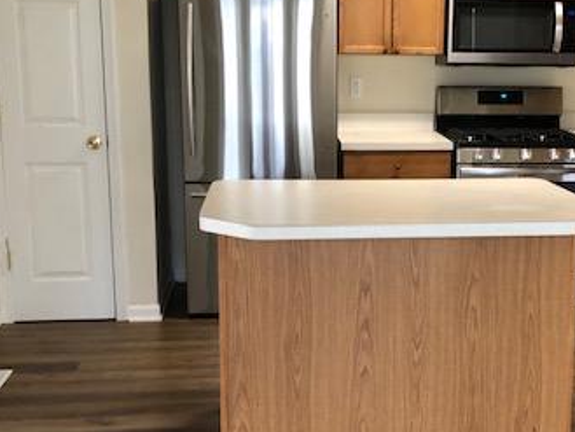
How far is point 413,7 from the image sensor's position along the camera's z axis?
16.4 ft

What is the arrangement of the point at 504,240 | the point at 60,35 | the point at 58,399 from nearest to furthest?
1. the point at 504,240
2. the point at 58,399
3. the point at 60,35

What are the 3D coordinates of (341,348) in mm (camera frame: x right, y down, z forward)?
(174, 424, 2973)

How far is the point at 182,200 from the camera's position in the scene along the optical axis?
4.86m

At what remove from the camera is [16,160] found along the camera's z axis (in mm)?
4719

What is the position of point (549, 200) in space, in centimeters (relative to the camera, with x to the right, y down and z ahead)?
(89, -5, 309)

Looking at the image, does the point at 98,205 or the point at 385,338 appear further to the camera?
the point at 98,205

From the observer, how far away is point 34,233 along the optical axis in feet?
15.7

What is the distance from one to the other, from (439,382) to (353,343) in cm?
32

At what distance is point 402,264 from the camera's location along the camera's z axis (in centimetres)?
293

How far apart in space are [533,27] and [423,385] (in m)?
2.64

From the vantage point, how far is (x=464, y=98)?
5277mm

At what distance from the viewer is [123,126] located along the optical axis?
15.4 ft

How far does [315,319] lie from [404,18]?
2561 millimetres

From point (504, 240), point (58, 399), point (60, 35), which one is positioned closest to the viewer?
point (504, 240)

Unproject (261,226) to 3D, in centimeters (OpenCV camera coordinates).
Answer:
(-7, 3, 276)

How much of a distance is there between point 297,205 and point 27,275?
7.46 feet

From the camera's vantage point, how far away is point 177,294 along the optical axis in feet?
17.3

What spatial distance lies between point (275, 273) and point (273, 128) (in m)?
1.88

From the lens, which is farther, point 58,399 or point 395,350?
point 58,399

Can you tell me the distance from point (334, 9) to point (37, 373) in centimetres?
218

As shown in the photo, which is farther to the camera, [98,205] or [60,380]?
[98,205]

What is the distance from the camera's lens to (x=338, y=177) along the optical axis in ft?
15.9
